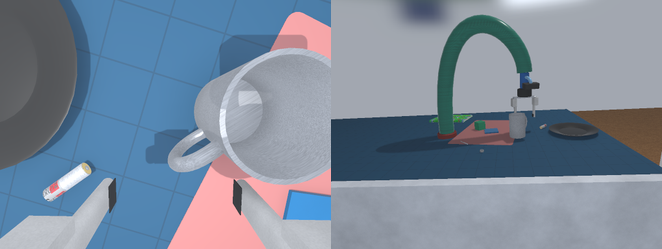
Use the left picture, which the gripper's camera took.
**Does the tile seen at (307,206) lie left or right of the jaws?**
I'd say right.

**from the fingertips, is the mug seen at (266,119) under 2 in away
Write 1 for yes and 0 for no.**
0

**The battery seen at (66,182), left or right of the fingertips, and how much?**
Probably 10 cm left.

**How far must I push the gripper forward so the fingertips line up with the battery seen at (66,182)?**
Something like 5 cm.

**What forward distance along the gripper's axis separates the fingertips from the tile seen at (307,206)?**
Approx. 6 cm.

